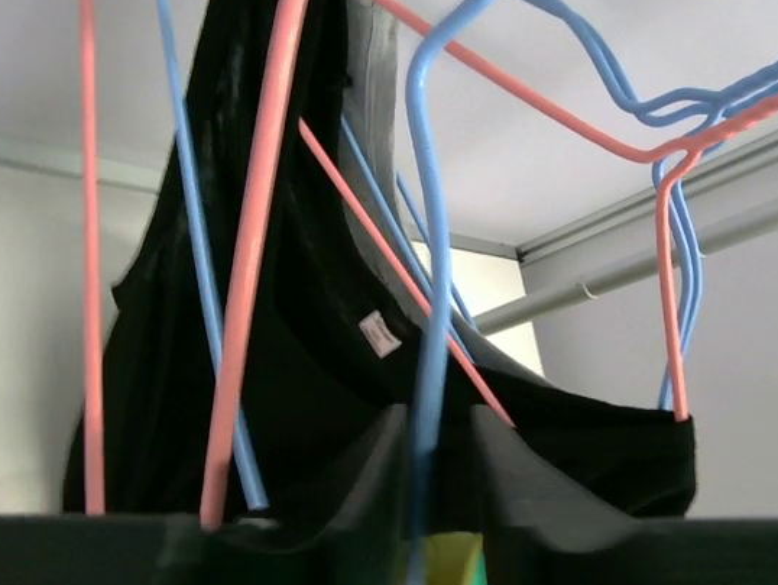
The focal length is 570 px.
distance from fingertips to the grey garment at pixel column 369, row 97? I need it in cm. Round it.
=> ~17 cm
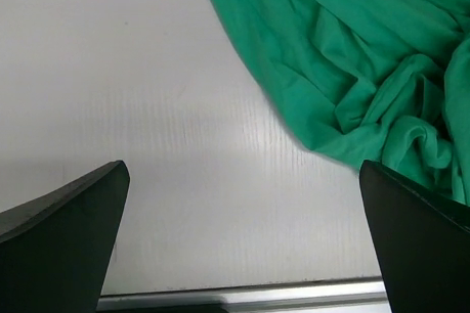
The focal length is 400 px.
distance from fingertips to the green fabric at pixel column 402, row 30? I need it in cm. Round it.
=> ~24 cm
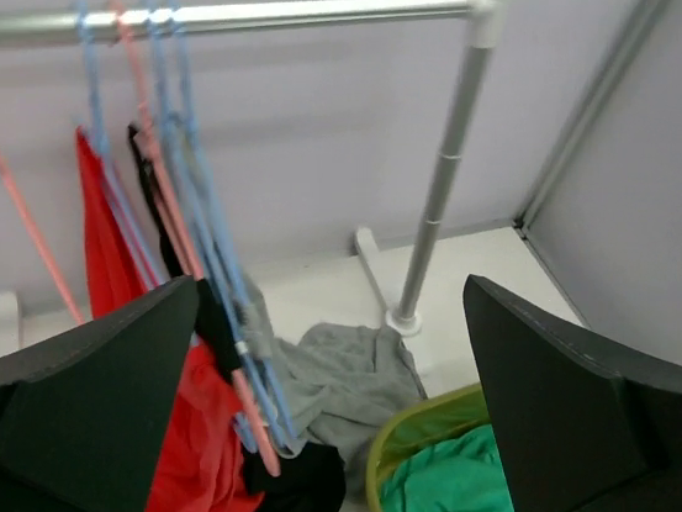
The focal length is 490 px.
distance from fingertips to the rack pole at pixel column 42, row 27? I need it in cm. Round it.
=> ~25 cm
